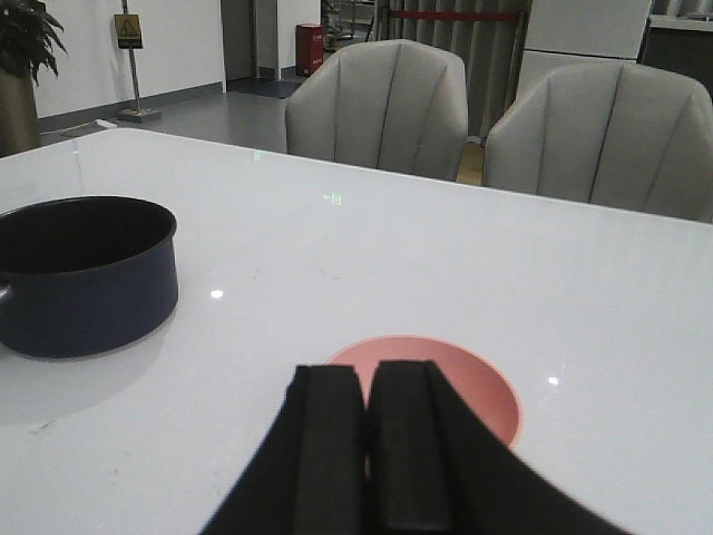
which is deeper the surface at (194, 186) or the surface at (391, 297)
the surface at (194, 186)
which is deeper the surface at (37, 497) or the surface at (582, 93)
the surface at (582, 93)
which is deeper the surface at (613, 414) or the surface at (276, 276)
the surface at (276, 276)
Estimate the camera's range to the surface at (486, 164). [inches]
about 48.5in
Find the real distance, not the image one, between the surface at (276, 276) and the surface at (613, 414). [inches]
about 13.9in
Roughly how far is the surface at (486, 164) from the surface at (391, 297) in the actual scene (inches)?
about 29.2in
